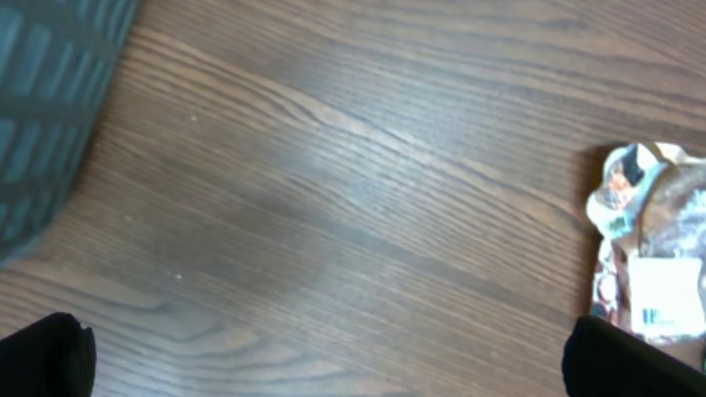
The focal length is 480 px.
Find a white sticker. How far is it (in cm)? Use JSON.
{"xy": [667, 309], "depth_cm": 30.2}
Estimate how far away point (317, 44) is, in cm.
31.5
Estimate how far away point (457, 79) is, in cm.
32.3
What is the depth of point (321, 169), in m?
0.319
